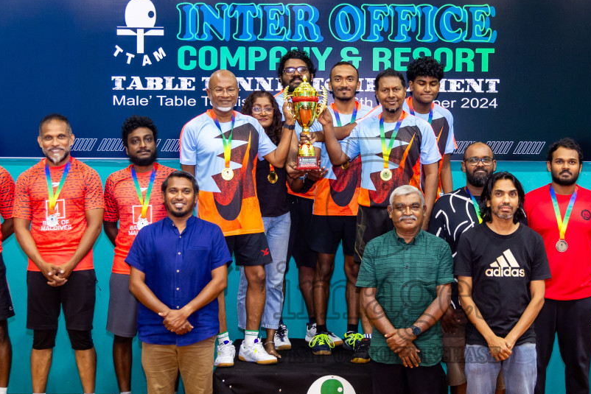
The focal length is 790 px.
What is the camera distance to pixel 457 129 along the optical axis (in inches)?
223

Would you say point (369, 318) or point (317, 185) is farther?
point (317, 185)

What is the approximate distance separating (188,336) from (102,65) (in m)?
2.59

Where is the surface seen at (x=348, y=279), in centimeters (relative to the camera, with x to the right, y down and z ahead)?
(33, 52, 495)

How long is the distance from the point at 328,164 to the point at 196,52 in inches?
66.4

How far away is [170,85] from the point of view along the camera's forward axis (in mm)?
5913

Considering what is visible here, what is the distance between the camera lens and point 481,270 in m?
3.92

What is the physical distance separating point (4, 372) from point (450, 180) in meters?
2.91

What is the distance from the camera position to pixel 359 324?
213 inches

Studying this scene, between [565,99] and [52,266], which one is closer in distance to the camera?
[52,266]

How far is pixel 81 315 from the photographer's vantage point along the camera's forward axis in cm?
469

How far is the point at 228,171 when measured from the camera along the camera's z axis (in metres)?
4.55

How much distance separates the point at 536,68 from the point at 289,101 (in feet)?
6.37

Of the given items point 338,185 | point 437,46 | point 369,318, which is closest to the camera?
point 369,318

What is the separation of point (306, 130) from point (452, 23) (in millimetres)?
1813

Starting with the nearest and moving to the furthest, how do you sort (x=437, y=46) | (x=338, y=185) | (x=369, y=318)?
(x=369, y=318) → (x=338, y=185) → (x=437, y=46)

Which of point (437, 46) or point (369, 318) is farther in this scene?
point (437, 46)

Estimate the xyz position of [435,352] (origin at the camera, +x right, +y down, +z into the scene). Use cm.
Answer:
(72, 80, 395)

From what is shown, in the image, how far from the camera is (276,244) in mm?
4803

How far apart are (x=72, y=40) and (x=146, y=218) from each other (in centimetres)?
201

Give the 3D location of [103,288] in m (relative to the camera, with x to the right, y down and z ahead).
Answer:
(-1.42, 0.69, 6.03)

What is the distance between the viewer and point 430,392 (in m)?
3.99

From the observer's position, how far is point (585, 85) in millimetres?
5556
